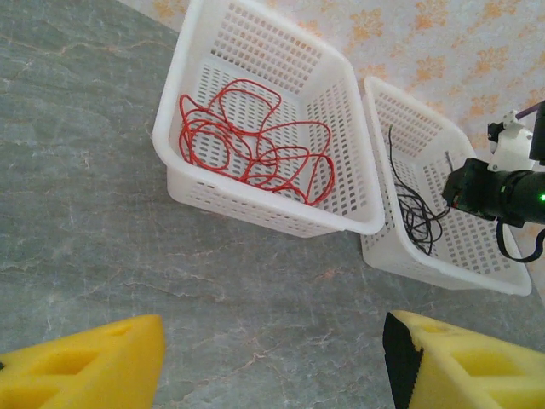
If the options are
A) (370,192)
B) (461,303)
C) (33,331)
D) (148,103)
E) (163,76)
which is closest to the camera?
(33,331)

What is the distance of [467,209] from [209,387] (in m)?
0.371

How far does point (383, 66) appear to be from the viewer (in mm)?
572

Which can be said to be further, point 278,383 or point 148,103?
point 148,103

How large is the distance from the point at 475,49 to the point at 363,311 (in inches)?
17.96

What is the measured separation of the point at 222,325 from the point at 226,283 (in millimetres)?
45

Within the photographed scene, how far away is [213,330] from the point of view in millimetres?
331

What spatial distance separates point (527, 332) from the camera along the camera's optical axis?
1.994 feet

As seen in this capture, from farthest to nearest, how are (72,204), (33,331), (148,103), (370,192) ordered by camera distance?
(148,103) > (370,192) > (72,204) > (33,331)

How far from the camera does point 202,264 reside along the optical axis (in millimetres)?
359

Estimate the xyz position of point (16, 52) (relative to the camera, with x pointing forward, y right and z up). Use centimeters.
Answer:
(37.5, -28.4, 17.2)

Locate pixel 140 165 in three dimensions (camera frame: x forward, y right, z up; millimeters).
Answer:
(381, -145, 45)

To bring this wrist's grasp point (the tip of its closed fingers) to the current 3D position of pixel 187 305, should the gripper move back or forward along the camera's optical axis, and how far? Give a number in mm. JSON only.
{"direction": "forward", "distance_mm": 236}

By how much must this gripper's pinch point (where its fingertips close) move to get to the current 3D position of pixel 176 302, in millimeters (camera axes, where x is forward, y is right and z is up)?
(233, -91, -60)

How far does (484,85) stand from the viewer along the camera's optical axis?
0.588 metres

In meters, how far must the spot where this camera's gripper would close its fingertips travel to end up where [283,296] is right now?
0.304

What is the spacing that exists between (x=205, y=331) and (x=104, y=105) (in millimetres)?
287

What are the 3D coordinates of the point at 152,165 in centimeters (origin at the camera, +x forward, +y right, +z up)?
(38.9, -13.5, 4.6)

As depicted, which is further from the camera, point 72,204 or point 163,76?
point 163,76

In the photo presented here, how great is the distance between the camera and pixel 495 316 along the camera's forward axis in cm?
58.1

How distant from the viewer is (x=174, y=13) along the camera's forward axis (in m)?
0.516

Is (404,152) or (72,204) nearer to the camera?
(72,204)

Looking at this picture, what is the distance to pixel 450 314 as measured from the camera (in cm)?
52.3

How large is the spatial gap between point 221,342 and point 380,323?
22.6 centimetres

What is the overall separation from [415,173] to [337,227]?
42.0cm

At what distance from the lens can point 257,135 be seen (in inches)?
19.11

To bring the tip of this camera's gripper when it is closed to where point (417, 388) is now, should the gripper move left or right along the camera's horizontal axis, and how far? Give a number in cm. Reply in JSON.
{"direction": "right", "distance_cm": 3.1}
